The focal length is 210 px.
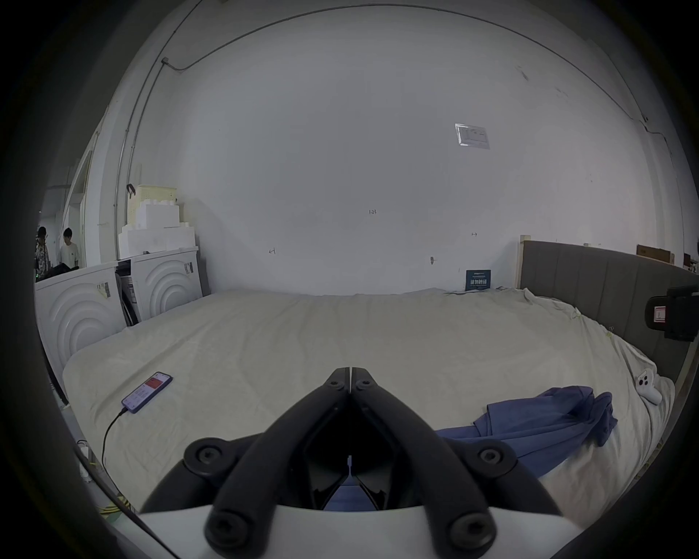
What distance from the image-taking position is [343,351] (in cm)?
55.4

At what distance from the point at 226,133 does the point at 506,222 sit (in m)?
2.060

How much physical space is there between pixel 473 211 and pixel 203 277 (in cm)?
197.4

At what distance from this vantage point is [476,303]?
0.844 m

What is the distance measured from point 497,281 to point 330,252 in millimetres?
1068

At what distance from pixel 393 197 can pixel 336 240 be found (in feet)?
1.365

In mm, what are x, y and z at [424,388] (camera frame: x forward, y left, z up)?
(385, -160, -231)

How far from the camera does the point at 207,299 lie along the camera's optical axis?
105.6 centimetres

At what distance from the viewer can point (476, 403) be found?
312mm

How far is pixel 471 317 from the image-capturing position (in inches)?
27.31

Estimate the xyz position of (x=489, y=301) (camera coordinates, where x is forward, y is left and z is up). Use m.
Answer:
(0.837, -0.666, -0.103)

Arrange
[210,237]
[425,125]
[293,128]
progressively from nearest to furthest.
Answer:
[425,125] → [293,128] → [210,237]

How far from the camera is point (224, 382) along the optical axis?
1.302 feet

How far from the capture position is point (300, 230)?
1.207 m

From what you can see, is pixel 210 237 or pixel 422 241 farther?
pixel 210 237

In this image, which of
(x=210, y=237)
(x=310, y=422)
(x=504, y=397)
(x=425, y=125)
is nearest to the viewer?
(x=310, y=422)

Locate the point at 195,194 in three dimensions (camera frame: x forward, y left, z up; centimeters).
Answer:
(125.7, 123.6, 68.6)

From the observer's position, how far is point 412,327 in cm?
67.5

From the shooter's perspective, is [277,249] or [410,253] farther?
[277,249]

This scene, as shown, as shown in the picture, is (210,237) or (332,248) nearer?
(332,248)

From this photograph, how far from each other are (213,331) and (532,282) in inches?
60.30

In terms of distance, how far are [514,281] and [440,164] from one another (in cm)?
87.0

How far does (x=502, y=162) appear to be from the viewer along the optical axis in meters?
0.929
